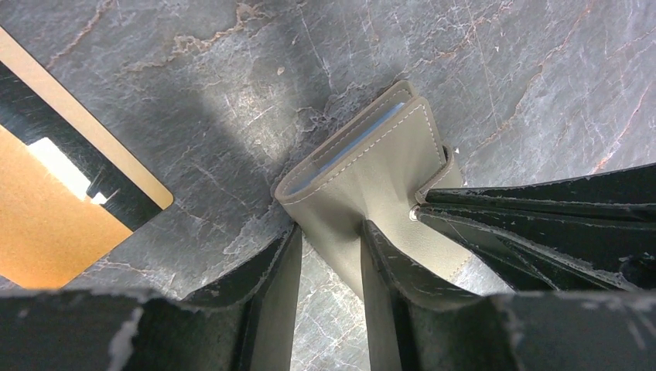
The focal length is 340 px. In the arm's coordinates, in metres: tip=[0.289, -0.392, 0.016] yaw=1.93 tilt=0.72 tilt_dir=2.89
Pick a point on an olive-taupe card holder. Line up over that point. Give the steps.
Olive-taupe card holder: at (372, 170)
Going straight down, the gripper lands at: (329, 228)
Gap right in the picture ≈ 0.013 m
Gap up in the picture ≈ 0.028 m
Picture right, in the arm's axes = (cos(yaw), sin(yaw)) = (cos(1.93), sin(1.93)) = (-0.352, 0.936)
Picture up, in the arm's axes = (-sin(yaw), cos(yaw)) = (-0.936, -0.352)
Move = gap right * picture right + gap up * picture up = 0.013 * (-0.352, 0.936) + 0.028 * (-0.936, -0.352) = (-0.031, 0.002) m
New position = tip + move = (0.289, -0.392) + (-0.031, 0.002) = (0.258, -0.390) m
Length of the move = sqrt((-0.031)^2 + 0.002^2) = 0.031 m
Lined up already (within 0.02 m)? 0.031 >= 0.02, so no
